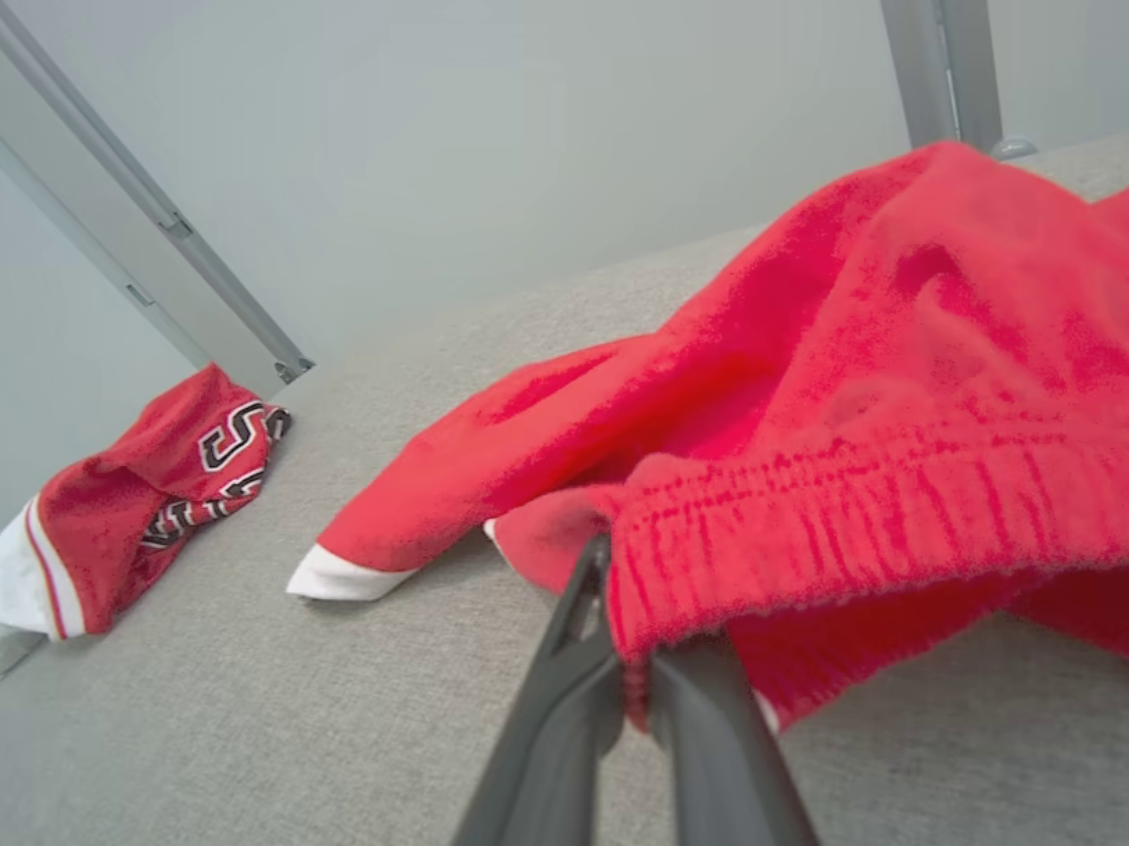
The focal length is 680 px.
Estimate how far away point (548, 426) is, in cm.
21.3
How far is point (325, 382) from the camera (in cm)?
51.4
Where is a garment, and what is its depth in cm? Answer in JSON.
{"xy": [96, 536], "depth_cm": 36.1}
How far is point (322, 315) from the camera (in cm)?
104.2
